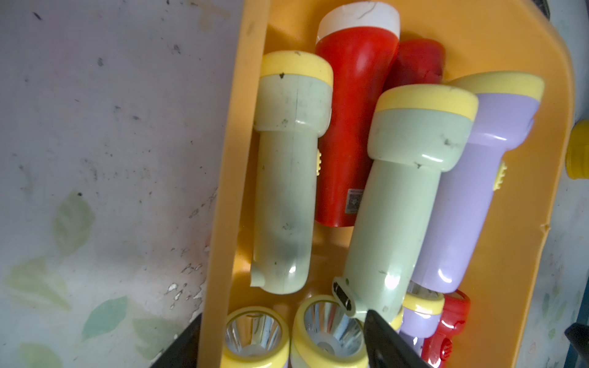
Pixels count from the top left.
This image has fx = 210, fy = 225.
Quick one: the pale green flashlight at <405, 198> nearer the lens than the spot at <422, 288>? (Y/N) Y.
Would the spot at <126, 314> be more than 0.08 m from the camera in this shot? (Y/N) Y.
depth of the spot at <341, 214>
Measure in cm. Estimated at 12.2 cm.
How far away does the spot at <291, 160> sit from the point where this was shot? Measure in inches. Looks like 4.0 in.
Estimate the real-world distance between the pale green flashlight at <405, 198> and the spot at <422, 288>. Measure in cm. About 7.0 cm, straight-line.
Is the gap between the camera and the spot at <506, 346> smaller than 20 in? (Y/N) Y.
